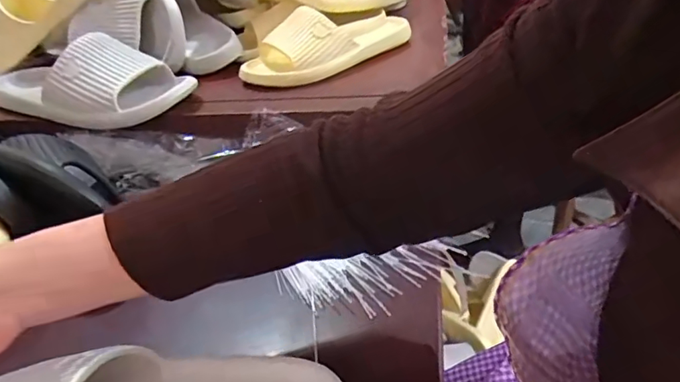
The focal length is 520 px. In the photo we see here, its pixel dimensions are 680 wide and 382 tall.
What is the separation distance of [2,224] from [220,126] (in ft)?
0.741

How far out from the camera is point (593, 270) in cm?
32.2

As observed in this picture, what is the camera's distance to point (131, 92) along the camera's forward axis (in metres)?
0.614

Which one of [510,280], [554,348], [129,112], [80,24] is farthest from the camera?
[80,24]

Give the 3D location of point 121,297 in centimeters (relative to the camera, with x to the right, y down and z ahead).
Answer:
(-14.0, 6.8, 33.5)

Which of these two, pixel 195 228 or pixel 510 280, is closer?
pixel 510 280

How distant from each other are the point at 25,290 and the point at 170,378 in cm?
10.7

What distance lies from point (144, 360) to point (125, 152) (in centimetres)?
31.3

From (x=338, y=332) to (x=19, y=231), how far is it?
30.5cm

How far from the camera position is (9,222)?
1.555ft

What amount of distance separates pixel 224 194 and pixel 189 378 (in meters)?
0.129

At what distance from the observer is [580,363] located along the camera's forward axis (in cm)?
34.1

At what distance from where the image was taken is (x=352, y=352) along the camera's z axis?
395 millimetres

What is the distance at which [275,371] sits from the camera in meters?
0.350

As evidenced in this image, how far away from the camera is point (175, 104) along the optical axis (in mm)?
590

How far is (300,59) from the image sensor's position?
0.624m

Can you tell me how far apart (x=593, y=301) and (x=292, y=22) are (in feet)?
1.559

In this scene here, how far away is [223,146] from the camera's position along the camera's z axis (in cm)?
57.2

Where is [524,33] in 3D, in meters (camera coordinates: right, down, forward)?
(0.090, -0.077, 0.251)

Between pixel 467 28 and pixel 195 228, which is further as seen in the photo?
pixel 467 28

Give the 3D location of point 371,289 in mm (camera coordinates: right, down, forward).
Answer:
(27, 83, 437)

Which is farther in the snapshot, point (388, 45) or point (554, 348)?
point (388, 45)

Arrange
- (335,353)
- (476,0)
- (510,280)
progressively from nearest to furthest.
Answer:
(510,280)
(335,353)
(476,0)
